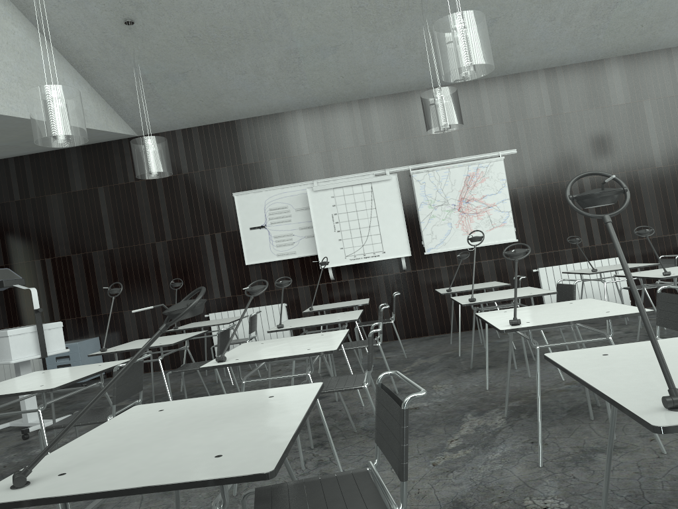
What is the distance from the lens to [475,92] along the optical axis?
306 inches

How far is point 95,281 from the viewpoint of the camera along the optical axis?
814 cm

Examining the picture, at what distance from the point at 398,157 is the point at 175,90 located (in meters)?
2.96

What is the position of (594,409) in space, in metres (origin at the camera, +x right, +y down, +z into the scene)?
(1.52, 0.93, 3.50)

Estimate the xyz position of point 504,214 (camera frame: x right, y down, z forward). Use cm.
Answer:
(213, -52, 757)

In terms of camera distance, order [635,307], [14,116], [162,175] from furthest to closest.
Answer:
1. [162,175]
2. [14,116]
3. [635,307]

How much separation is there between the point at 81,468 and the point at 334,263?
6.24 m

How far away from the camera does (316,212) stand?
7.66 m

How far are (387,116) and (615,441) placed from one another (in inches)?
225

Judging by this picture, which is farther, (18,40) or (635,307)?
(18,40)

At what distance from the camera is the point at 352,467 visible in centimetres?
311

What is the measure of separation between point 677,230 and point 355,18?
15.8 ft

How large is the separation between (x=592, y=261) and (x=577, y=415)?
4.52m

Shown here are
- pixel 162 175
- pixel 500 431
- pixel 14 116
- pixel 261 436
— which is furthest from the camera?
pixel 162 175

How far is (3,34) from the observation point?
5.44 m

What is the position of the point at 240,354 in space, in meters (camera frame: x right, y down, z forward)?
(-0.54, 0.55, 3.24)

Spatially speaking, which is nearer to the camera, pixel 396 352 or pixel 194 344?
pixel 396 352

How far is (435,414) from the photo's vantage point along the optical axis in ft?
12.8

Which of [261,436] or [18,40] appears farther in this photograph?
[18,40]

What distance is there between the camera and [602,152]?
7584 millimetres

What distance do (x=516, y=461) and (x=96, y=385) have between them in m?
2.53

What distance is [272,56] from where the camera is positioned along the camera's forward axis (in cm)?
687

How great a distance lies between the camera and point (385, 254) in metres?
7.57
